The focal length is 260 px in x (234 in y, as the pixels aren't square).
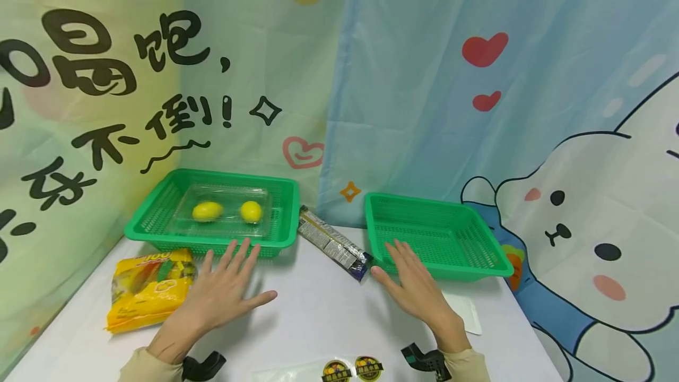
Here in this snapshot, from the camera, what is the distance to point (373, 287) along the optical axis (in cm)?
62.8

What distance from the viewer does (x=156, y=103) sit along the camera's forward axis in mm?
517

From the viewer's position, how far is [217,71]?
533 millimetres

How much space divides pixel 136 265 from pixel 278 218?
338 mm

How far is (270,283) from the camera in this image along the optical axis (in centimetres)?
59.7

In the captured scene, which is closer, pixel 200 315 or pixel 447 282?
pixel 200 315

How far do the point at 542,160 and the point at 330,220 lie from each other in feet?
1.84

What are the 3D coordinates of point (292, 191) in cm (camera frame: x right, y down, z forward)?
(-10.4, -0.1, 72.2)

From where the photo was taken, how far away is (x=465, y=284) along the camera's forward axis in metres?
0.70

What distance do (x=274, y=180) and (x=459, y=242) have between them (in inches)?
22.91

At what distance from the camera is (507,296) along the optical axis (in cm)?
66.8

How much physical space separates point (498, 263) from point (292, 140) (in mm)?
608

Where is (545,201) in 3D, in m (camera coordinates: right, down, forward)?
(0.516, 0.026, 0.627)

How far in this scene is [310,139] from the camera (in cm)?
66.5

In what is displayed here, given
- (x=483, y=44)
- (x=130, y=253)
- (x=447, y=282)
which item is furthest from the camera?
(x=447, y=282)

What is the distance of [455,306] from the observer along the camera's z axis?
0.63 metres

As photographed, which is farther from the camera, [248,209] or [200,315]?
[248,209]

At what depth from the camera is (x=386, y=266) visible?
590mm

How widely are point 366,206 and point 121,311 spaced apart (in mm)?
559

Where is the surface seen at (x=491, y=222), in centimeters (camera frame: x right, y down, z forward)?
(45.0, 9.8, 73.2)

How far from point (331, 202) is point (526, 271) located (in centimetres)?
54.7

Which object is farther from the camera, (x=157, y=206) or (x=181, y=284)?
(x=157, y=206)

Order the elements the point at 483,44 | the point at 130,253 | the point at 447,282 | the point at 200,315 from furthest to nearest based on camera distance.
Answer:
1. the point at 447,282
2. the point at 130,253
3. the point at 483,44
4. the point at 200,315
